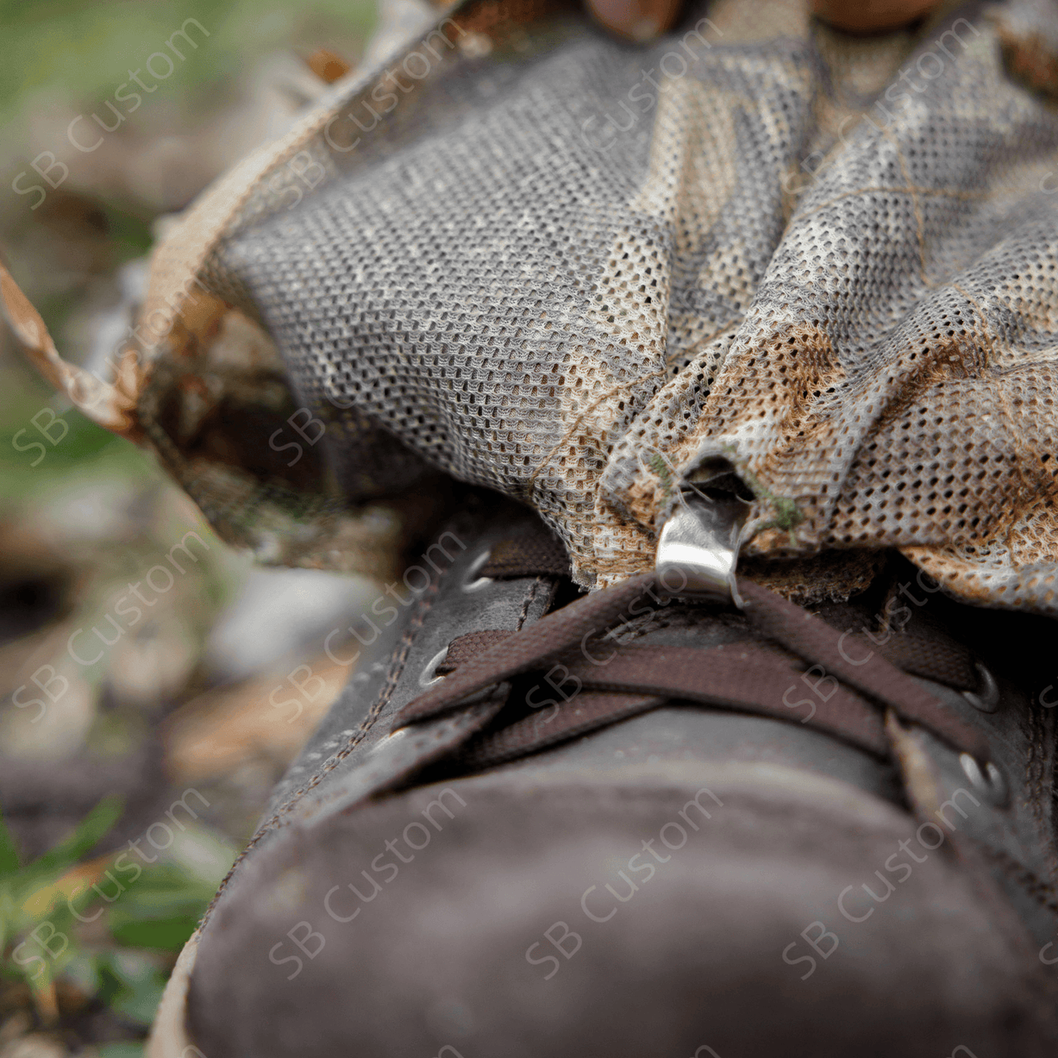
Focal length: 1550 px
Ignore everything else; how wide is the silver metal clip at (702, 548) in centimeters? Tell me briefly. My estimate is 0.9 cm.
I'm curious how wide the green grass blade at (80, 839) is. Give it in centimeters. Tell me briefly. About 0.4 cm, judging by the image.
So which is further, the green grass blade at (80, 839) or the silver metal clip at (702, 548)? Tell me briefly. I'd go with the green grass blade.
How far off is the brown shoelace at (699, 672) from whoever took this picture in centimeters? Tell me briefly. 17.4 cm, roughly.
